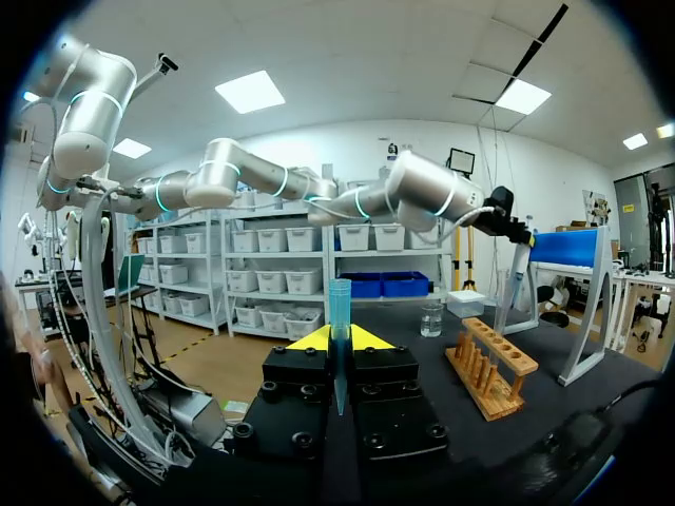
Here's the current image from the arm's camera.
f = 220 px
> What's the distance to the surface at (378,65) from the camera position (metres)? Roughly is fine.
1.6
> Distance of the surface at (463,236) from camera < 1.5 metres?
nope
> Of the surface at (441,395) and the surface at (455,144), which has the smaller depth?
surface at (441,395)
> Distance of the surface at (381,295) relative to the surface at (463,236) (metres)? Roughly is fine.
1.3
